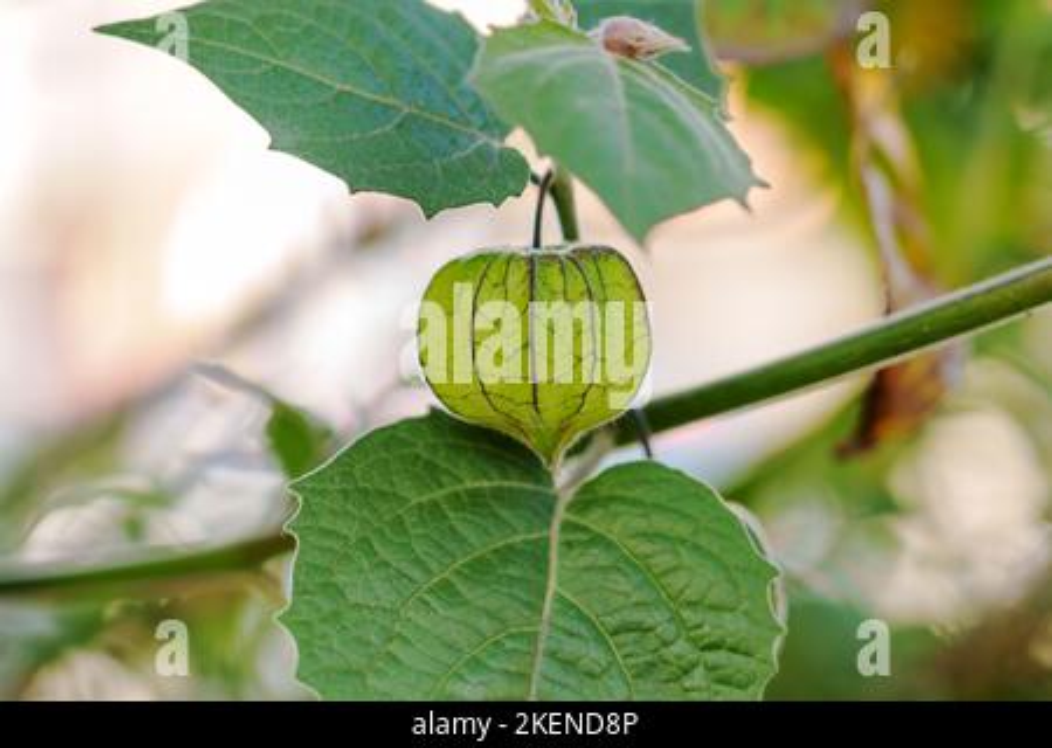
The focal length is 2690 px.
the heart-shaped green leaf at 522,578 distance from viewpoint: 37.2 centimeters
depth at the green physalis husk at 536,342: 35.3 centimeters
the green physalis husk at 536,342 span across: 3.0 centimeters
